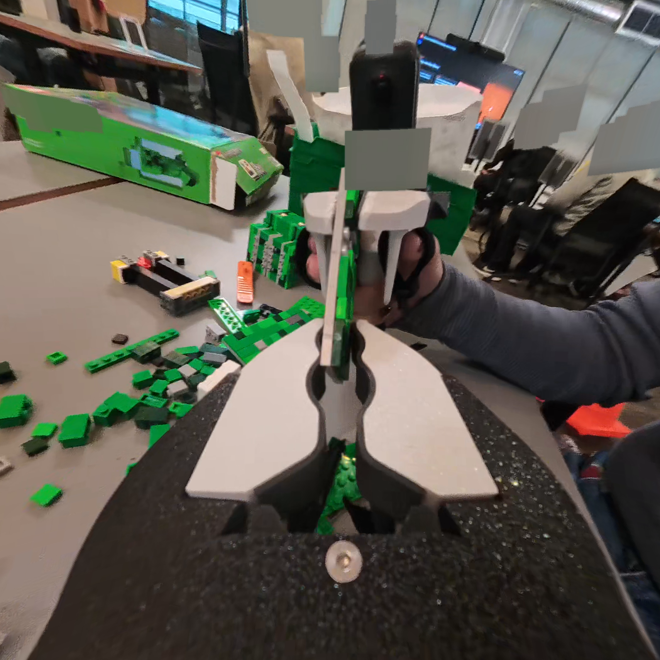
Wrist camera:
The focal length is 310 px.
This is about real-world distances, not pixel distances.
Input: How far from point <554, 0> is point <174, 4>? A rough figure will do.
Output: 5.2 metres
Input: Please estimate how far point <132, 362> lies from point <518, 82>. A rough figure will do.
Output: 6.4 metres
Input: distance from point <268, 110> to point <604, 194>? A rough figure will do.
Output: 2.2 metres
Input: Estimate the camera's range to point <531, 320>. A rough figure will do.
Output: 0.3 metres
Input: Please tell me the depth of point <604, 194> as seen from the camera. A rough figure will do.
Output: 2.1 metres
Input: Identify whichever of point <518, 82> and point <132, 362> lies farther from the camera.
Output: Point <518, 82>
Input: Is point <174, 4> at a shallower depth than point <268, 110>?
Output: No
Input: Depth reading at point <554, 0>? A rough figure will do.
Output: 4.4 metres
